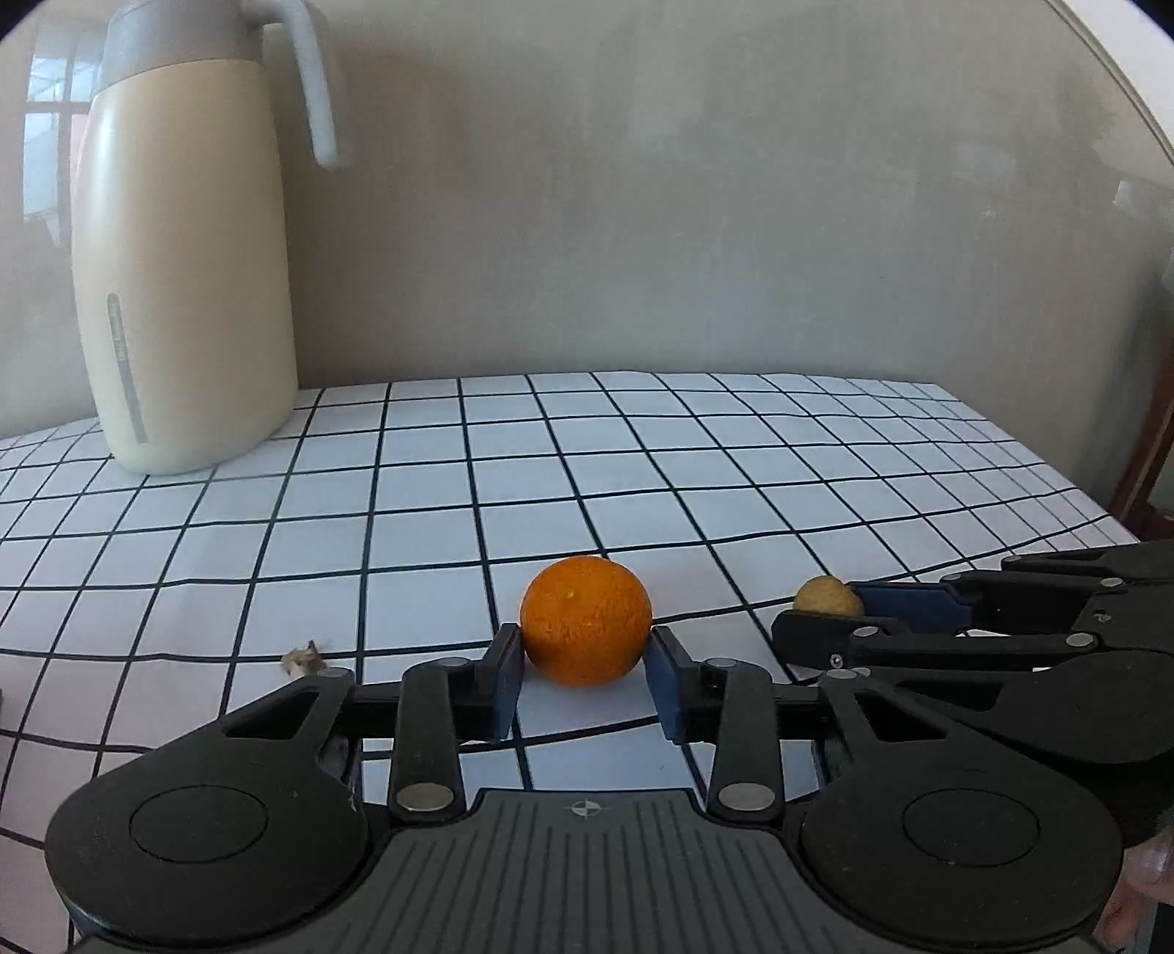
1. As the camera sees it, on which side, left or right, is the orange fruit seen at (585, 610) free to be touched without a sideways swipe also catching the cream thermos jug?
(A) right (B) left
(A)
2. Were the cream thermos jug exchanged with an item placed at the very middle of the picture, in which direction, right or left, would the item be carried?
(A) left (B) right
(A)
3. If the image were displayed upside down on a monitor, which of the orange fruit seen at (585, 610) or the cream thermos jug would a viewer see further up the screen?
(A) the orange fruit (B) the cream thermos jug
(A)
